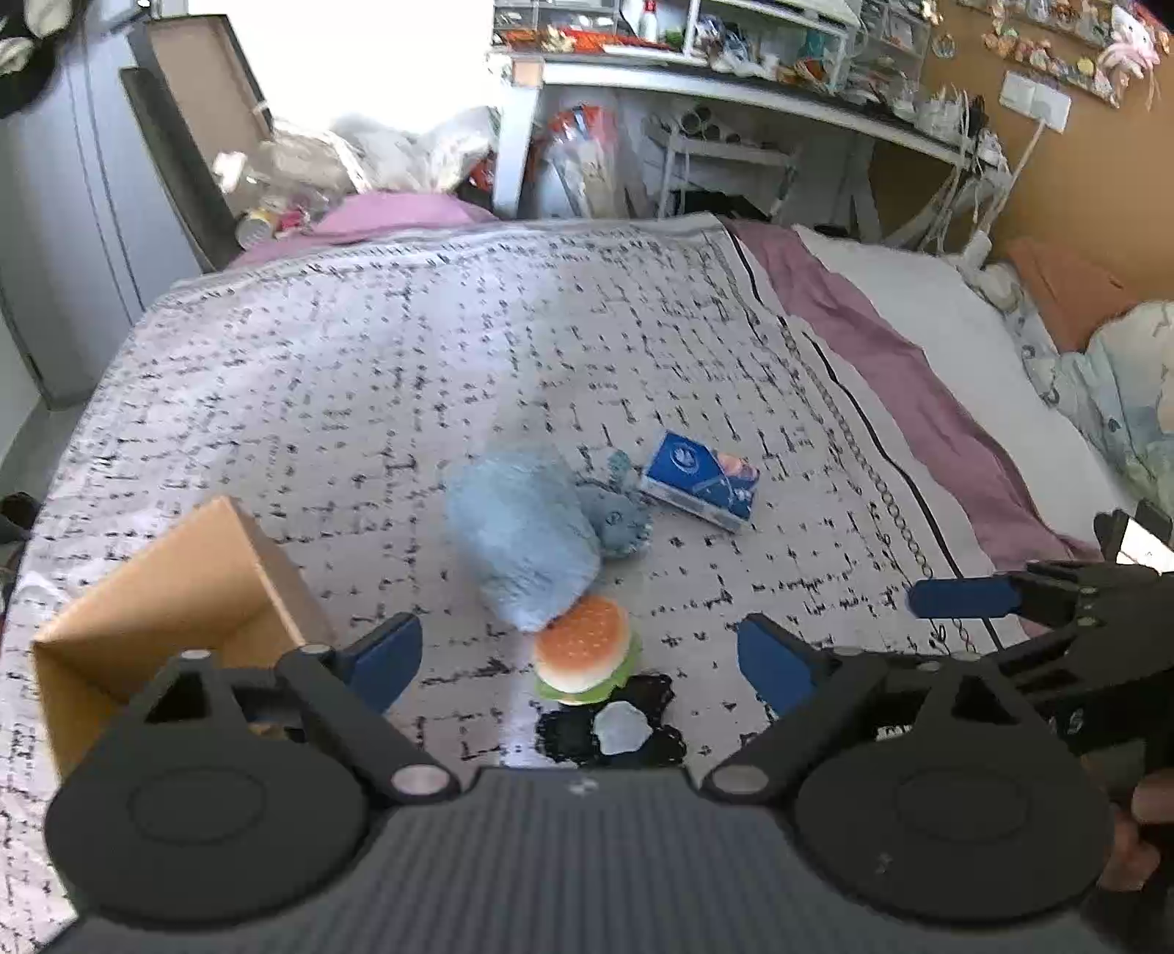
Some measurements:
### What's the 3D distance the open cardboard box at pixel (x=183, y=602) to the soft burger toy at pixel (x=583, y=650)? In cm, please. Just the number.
21.7

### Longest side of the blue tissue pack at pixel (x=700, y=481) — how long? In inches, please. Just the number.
2.8

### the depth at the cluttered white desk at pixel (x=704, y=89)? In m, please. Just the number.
0.580

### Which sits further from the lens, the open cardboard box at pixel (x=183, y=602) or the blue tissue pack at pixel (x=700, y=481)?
blue tissue pack

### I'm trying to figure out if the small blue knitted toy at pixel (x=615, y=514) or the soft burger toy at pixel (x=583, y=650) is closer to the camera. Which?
soft burger toy

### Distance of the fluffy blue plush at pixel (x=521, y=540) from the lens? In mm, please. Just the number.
252

